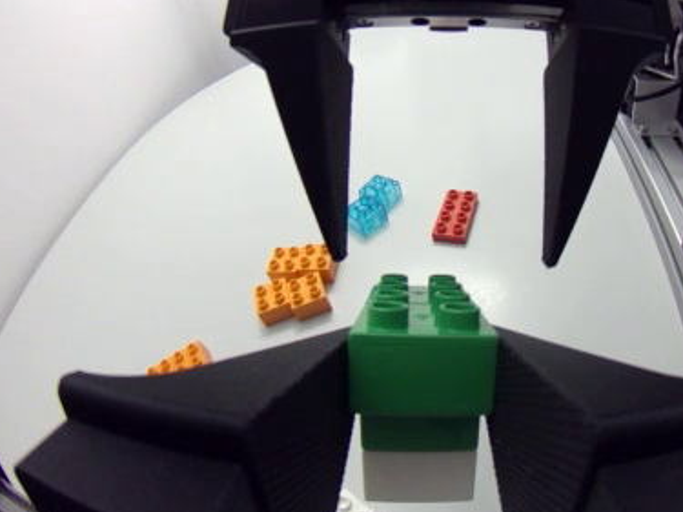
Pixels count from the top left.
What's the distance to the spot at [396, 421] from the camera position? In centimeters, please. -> Roughly 9.3 cm.
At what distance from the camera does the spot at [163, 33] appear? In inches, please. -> Roughly 33.7 in.
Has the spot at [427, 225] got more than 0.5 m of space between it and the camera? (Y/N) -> N.
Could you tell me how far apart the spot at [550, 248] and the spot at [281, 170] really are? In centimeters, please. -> Roughly 45.2 cm.
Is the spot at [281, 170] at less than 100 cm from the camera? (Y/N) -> Y.
